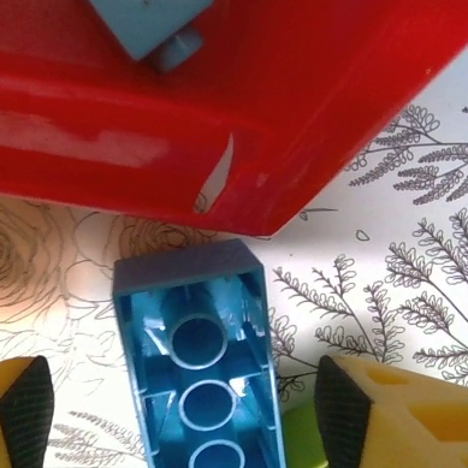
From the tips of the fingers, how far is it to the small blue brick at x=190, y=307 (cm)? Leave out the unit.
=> 1.4
